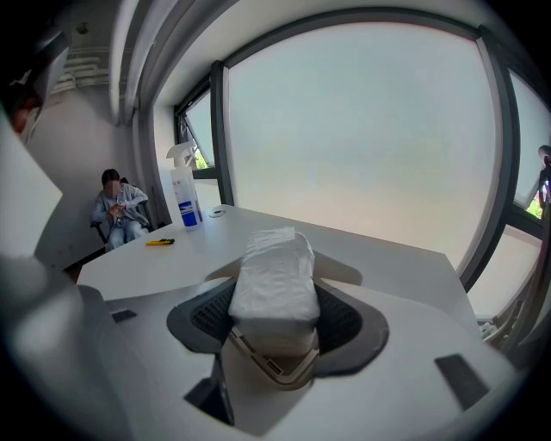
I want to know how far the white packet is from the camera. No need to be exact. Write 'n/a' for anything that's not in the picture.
8 cm
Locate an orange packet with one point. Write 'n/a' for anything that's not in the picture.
n/a
